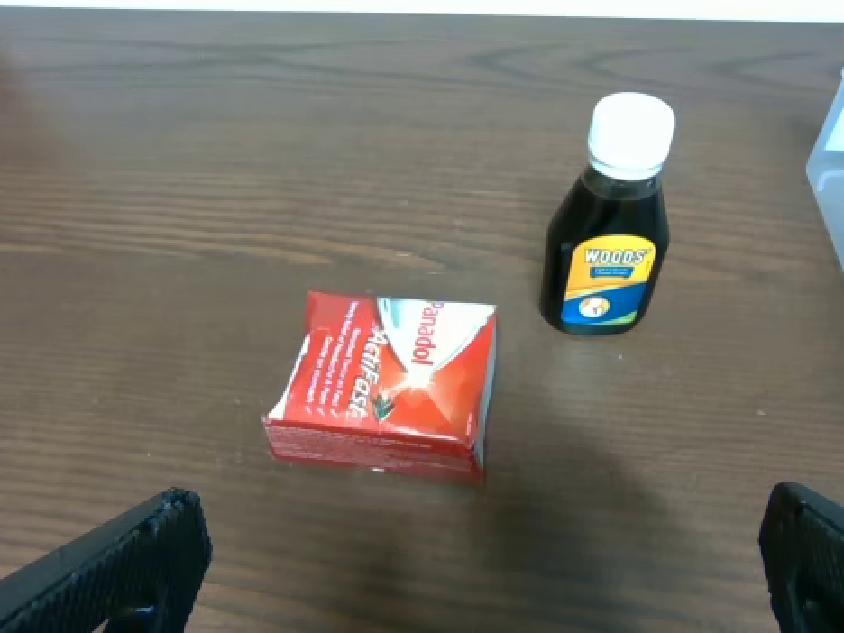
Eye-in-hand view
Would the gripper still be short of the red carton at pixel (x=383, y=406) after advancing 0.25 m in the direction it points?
no
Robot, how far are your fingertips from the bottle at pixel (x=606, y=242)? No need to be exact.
0.17 m
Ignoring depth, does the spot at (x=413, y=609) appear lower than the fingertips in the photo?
yes
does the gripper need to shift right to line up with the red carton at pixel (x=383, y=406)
no
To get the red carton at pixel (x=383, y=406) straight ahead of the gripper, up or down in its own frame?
down
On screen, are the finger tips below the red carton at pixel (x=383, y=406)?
yes
